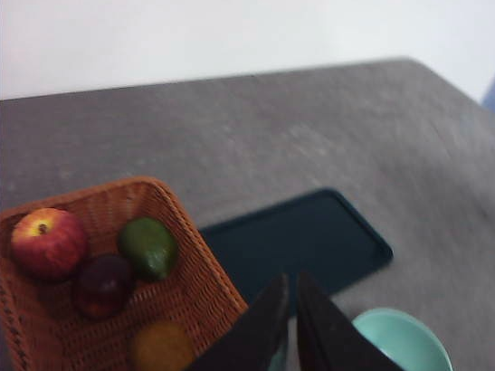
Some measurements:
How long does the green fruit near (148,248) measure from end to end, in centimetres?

7.5 centimetres

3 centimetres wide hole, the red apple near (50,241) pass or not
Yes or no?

no

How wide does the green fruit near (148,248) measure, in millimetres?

51 millimetres

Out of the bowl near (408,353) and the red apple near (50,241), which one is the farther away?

the bowl

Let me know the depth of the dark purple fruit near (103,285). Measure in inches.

15.8 inches

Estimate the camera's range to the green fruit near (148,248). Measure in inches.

17.7 inches

